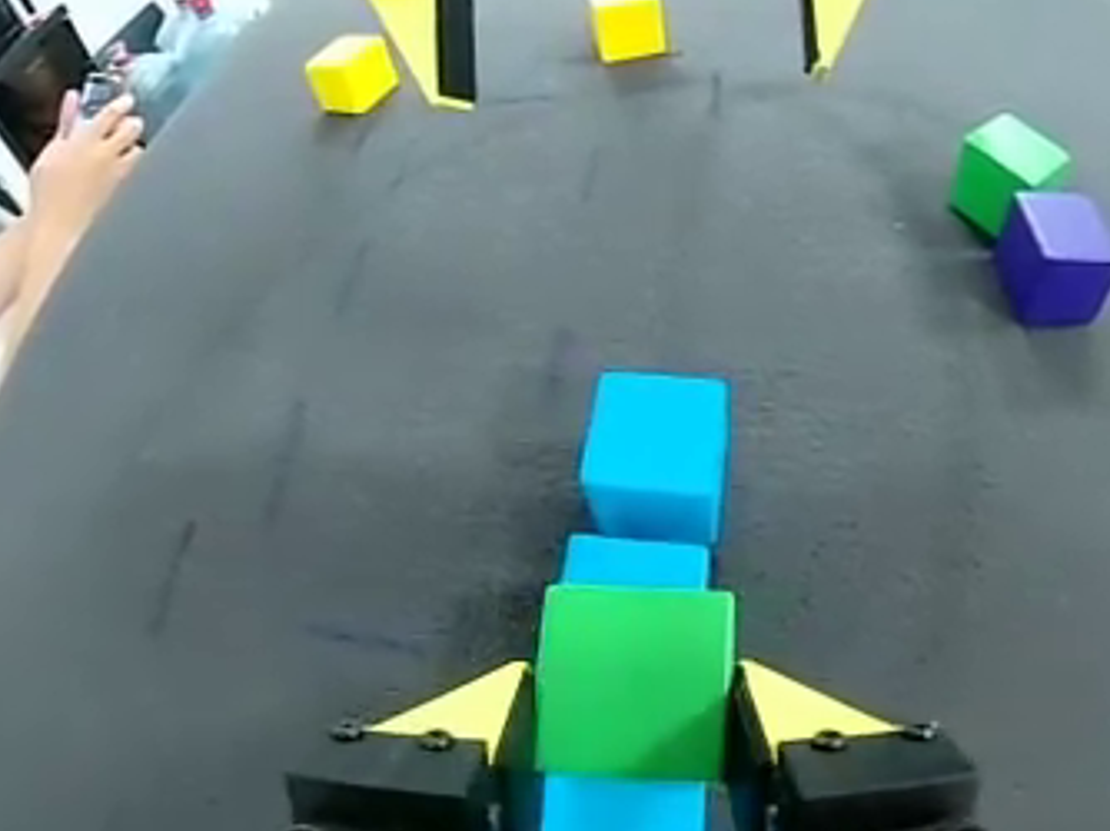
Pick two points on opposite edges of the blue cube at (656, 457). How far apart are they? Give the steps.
Physical span ≈ 3.2 cm
Edges: (583, 451), (725, 464)
Span in pixels = sqrt((725 - 583)^2 + (464 - 451)^2) = 143 px
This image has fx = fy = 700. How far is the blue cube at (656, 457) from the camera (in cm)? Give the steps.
Depth = focal length * physical span / span in pixels = 700 * 3.2 / 143 = 15.7 cm
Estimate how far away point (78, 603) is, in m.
0.182
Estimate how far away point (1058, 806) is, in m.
0.125
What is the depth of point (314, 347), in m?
0.227
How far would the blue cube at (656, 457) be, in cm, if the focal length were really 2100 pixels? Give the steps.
Depth = focal length * physical span / span in pixels = 2100 * 3.2 / 143 = 47.0 cm
